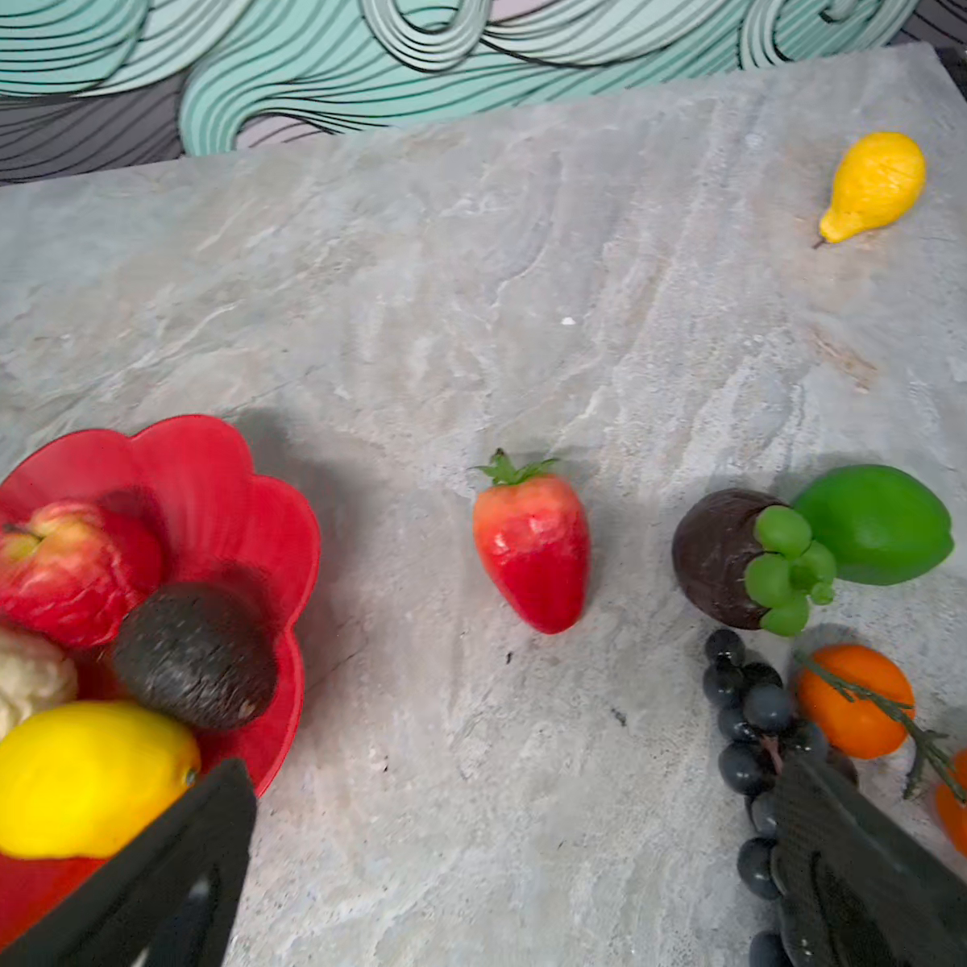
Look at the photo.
**Of the two objects the dark fruit at 757,851 and the yellow lemon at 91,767, which is at the smaller distance from the gripper's fingertips?**
The dark fruit.

**Imagine someone sliding the avocado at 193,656 over to the dark fruit at 757,851. Right or left, in the image?**
Right.

**The avocado doesn't move. Which direction in the frame, up or down, does the dark fruit at 757,851 have to travel to reach it?**
Up.

